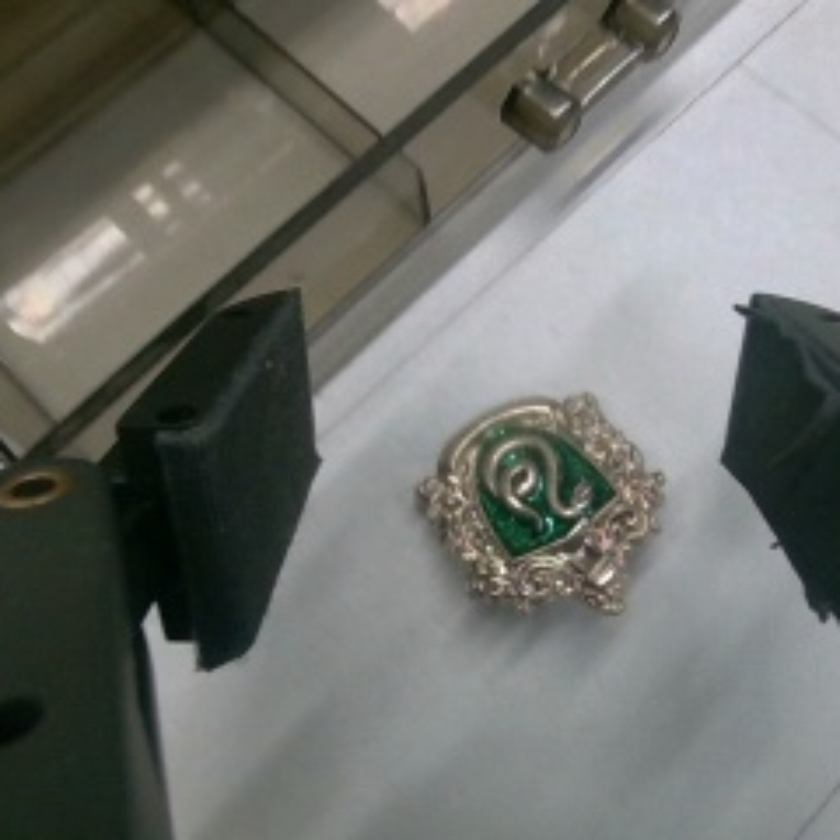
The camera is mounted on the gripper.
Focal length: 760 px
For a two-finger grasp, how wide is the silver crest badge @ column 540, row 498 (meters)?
0.037
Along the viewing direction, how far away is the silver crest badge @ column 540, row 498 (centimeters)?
11.7
